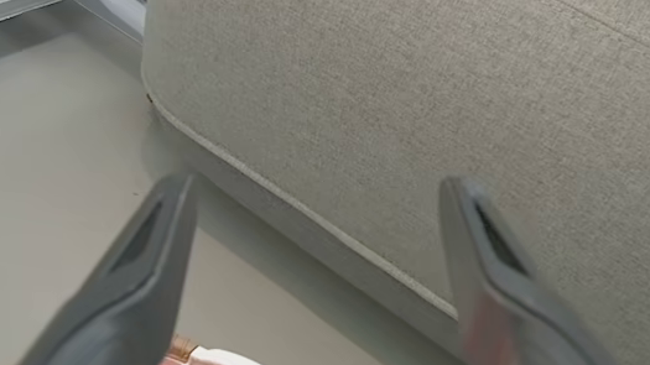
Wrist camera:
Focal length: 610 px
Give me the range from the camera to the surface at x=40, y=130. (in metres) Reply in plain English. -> Relative to the camera, the surface at x=40, y=130 sits at a depth of 0.591 metres.
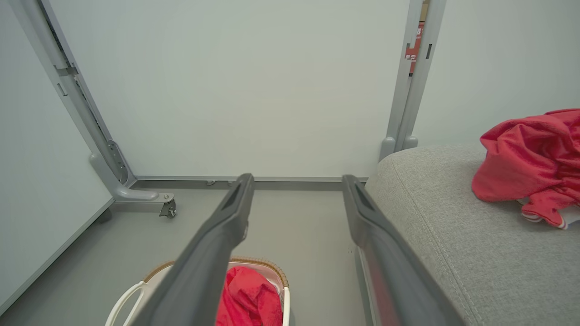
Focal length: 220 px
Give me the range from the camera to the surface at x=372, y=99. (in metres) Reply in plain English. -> Relative to the camera, the surface at x=372, y=99 sits at a depth of 0.642 metres.
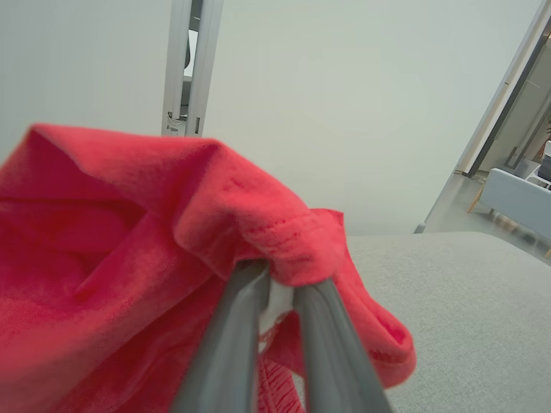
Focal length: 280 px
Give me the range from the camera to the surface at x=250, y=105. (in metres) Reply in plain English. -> Relative to the camera, the surface at x=250, y=105 sits at a depth of 0.634 metres.
